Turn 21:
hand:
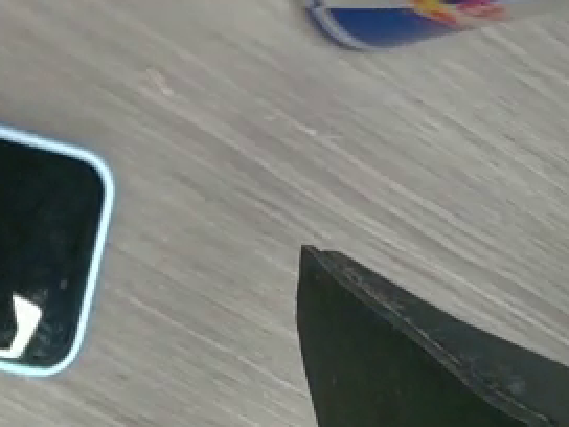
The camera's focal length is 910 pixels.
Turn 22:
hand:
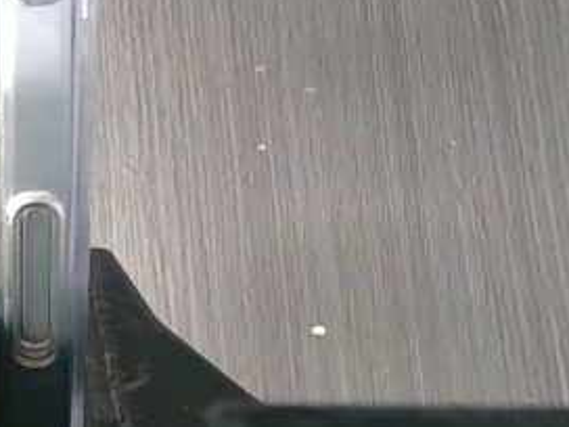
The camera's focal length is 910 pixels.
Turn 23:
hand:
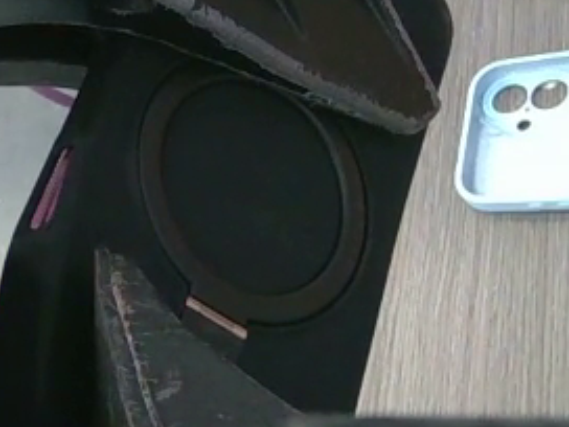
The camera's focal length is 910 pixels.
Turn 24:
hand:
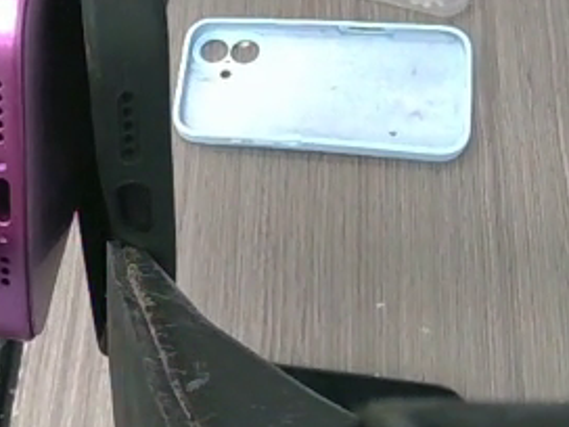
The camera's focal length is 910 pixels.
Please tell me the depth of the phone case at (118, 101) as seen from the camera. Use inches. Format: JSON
{"estimate_in": 5.4}
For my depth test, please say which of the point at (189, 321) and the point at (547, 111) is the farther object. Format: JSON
{"estimate": "point at (547, 111)"}
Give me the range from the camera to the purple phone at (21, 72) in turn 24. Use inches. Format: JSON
{"estimate_in": 4.9}
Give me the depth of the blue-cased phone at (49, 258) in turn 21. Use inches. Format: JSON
{"estimate_in": 11.4}
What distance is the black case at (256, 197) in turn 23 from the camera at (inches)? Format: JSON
{"estimate_in": 7.2}
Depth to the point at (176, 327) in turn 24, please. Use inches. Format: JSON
{"estimate_in": 4.1}
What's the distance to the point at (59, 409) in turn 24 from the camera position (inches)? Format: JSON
{"estimate_in": 17.4}
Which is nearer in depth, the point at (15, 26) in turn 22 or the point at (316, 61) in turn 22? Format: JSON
{"estimate": "point at (15, 26) in turn 22"}
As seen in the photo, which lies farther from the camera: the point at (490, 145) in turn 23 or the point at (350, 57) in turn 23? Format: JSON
{"estimate": "point at (490, 145) in turn 23"}
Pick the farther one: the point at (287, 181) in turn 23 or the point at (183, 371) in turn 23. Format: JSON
{"estimate": "point at (287, 181) in turn 23"}
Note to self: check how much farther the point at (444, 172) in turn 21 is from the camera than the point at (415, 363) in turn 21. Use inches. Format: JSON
{"estimate_in": 10.3}
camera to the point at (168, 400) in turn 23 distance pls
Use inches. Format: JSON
{"estimate_in": 3.3}
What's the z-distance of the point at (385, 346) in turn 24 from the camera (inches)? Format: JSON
{"estimate_in": 18.0}
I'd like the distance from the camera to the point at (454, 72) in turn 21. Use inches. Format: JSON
{"estimate_in": 14.5}
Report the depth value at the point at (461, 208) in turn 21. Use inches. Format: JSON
{"estimate_in": 14.6}
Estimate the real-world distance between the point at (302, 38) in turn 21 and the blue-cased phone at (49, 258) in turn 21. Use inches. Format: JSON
{"estimate_in": 4.9}
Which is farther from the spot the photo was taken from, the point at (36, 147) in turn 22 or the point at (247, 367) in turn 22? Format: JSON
{"estimate": "point at (247, 367) in turn 22"}
